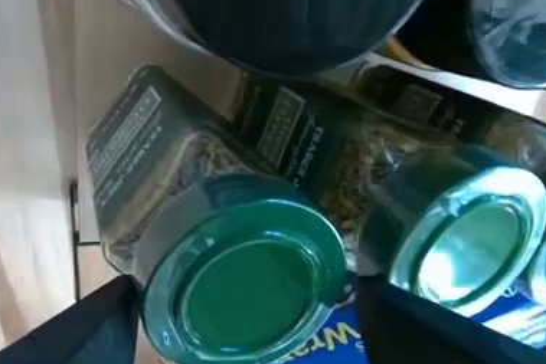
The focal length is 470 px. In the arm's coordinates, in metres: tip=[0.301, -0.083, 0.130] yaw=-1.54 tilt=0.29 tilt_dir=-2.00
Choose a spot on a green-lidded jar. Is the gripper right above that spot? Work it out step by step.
Green-lidded jar: pixel (243, 284)
Where the gripper would land: (251, 295)
Gap right in the picture: about -0.005 m
Gap up in the picture: about 0.010 m
Picture right, in the arm's axes = (cos(yaw), sin(yaw)) = (cos(-1.54), sin(-1.54)) = (0.031, -1.000)
Picture up, in the arm's axes = (-sin(yaw), cos(yaw)) = (1.000, 0.031)
Move = gap right * picture right + gap up * picture up = -0.005 * (0.031, -1.000) + 0.010 * (1.000, 0.031) = (0.010, 0.005) m
Target = tip + move = (0.301, -0.083) + (0.010, 0.005) = (0.311, -0.078) m
Distance to move = sqrt(0.010^2 + 0.005^2) = 0.011 m
Lined up (within 0.02 m)? 0.011 < 0.02, so yes
